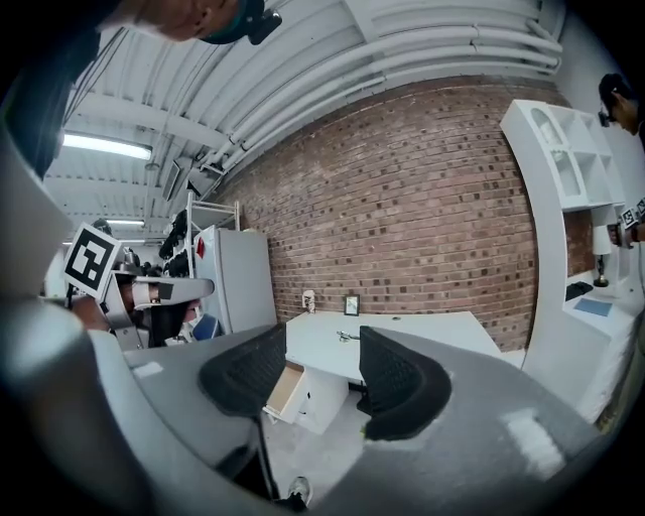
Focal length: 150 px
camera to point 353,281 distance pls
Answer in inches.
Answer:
42.5 inches
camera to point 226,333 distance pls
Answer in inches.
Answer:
36.8 inches
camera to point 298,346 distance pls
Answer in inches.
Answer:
27.4 inches
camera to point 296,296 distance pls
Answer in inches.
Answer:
53.0 inches
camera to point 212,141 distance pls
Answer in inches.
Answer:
52.6 inches
